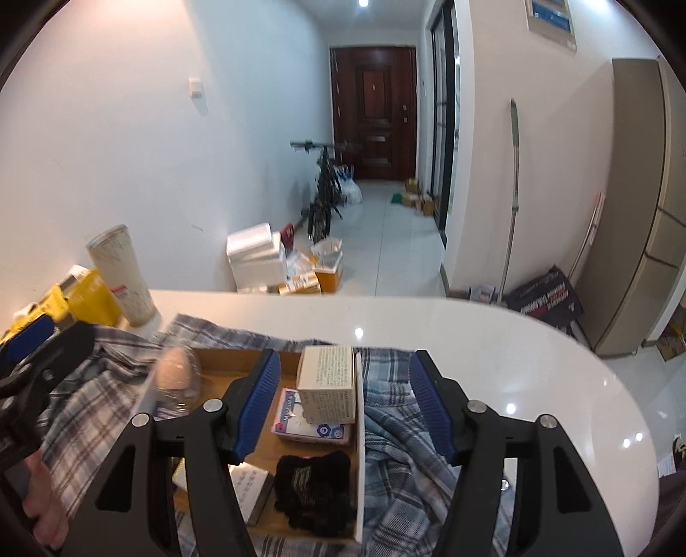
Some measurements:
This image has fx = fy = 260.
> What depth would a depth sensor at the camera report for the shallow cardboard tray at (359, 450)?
Approx. 17.8 cm
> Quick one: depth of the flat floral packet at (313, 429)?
Approx. 20.8 cm
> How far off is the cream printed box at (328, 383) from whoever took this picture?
Approx. 18.8 cm
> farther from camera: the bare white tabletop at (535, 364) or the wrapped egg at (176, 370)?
The bare white tabletop
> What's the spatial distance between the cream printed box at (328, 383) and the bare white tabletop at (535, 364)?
Approx. 29.2 cm
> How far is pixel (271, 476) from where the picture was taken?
Approx. 18.2 cm
